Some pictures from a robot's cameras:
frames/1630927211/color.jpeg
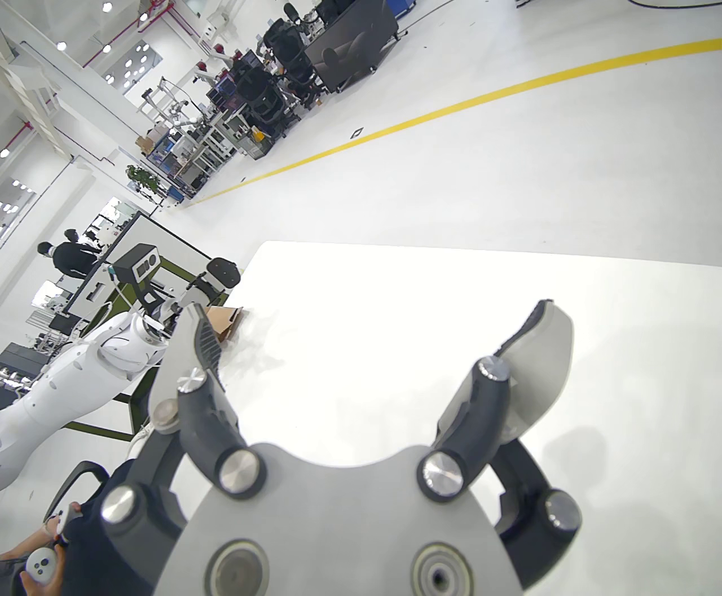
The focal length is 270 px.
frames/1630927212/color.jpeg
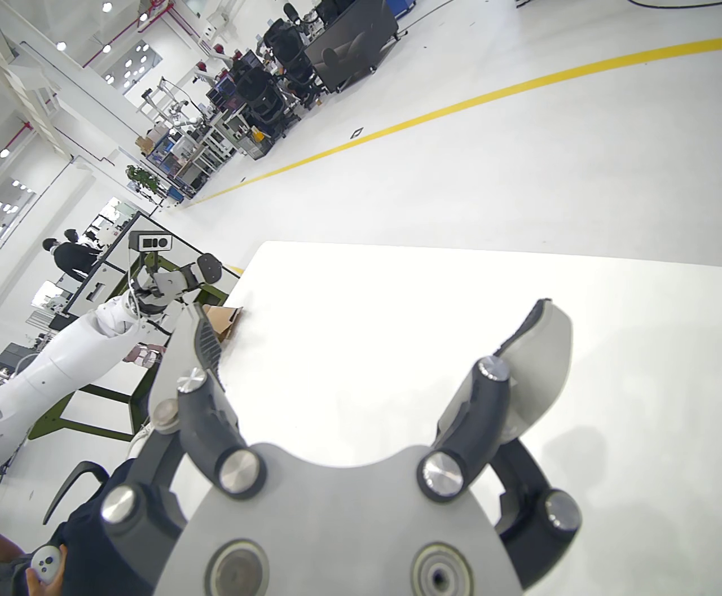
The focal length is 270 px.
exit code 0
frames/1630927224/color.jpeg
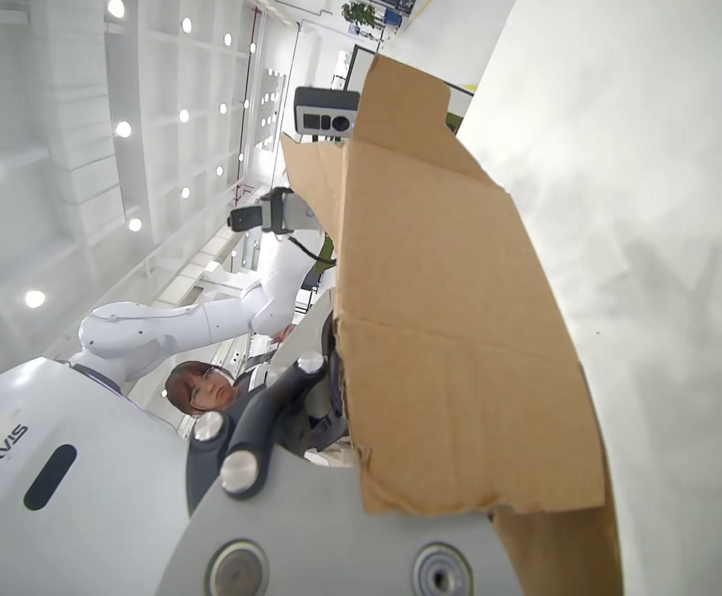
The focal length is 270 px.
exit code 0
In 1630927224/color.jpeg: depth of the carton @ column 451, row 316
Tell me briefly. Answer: Depth: 0.07 m.
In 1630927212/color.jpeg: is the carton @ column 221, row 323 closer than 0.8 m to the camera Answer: Yes
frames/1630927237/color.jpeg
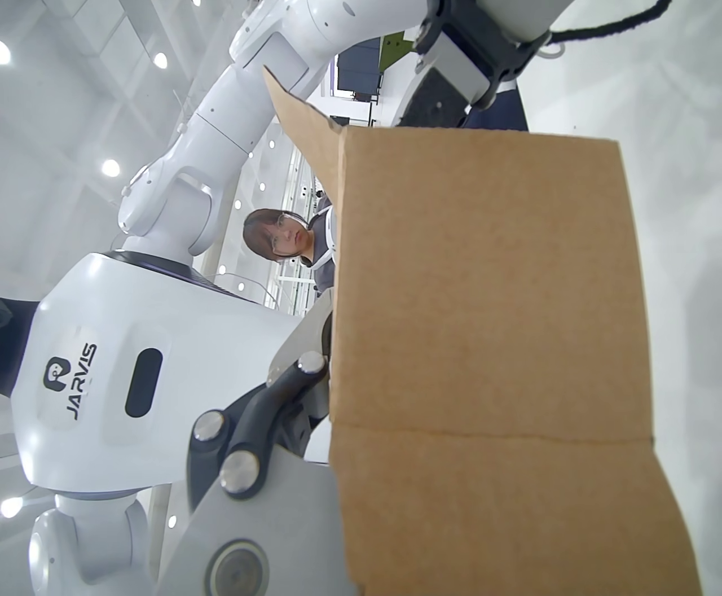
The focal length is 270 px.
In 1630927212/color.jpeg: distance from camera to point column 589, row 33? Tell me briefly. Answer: Close to 1.30 m.
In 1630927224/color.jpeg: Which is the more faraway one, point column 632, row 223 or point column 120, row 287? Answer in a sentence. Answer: Point column 120, row 287, it's more distant.
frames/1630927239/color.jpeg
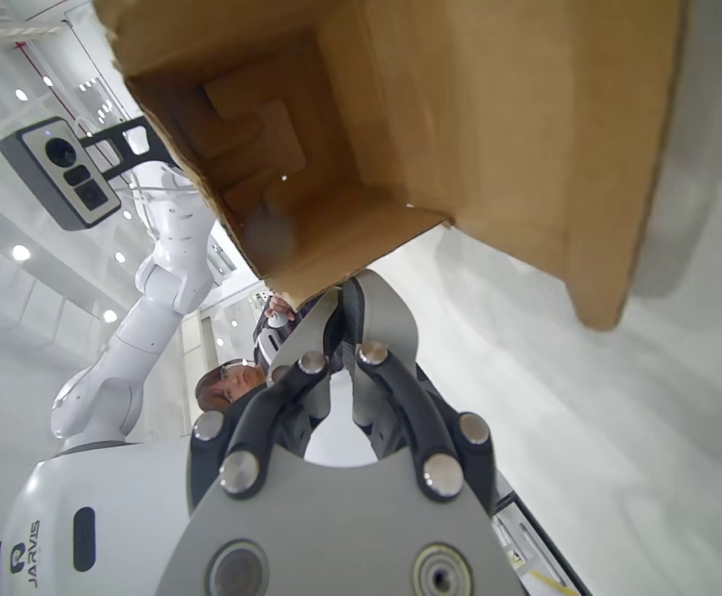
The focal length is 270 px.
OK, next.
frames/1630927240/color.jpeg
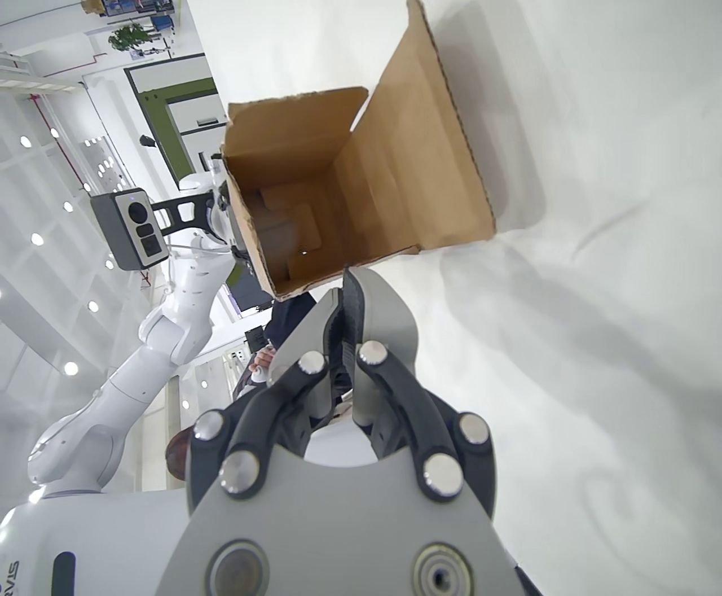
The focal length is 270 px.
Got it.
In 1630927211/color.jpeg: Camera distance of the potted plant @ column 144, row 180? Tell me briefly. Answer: 4.75 m, roughly.
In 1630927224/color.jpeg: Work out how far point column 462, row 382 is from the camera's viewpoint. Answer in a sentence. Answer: Its depth is about 0.06 m.
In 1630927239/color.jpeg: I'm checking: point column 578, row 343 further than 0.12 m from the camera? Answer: No
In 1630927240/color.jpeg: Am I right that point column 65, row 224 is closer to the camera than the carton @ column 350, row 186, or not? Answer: No
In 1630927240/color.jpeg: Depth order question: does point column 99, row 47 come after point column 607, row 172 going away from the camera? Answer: Yes
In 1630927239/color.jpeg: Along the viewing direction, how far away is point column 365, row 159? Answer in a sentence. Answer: It's roughly 0.13 m from the lens.
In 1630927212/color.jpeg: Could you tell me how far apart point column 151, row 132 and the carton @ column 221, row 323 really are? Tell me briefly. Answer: About 5.54 m, straight-line.
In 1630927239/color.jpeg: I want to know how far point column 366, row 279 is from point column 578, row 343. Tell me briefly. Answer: About 0.07 m.
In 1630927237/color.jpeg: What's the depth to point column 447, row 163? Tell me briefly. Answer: Close to 0.07 m.
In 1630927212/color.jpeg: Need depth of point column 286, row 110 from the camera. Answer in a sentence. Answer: It's 3.67 m away.
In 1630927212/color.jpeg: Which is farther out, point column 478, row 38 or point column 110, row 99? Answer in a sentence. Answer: I think point column 110, row 99.
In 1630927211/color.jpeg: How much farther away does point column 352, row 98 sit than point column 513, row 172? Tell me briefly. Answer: Just about 1.87 m.
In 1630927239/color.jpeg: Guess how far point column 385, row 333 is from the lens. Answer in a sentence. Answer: Point column 385, row 333 sits about 0.09 m away.
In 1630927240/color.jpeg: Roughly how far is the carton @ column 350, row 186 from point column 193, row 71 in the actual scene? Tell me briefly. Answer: Estimated: 1.52 m.
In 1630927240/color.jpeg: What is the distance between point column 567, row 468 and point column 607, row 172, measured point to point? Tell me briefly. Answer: ~0.13 m
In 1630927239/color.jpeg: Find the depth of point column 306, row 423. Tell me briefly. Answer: 0.08 m from the camera.
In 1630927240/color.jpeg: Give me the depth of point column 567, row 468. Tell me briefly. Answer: Estimated at 0.11 m.
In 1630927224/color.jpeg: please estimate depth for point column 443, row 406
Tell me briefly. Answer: Roughly 0.06 m from the viewpoint.
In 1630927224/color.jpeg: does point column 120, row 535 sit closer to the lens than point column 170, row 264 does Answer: Yes
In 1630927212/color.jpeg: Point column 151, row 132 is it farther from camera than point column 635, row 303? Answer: Yes
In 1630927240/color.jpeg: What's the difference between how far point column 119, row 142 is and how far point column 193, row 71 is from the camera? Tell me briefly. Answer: Around 3.63 m deeper.
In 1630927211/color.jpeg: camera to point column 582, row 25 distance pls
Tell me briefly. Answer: Somewhere near 1.37 m.
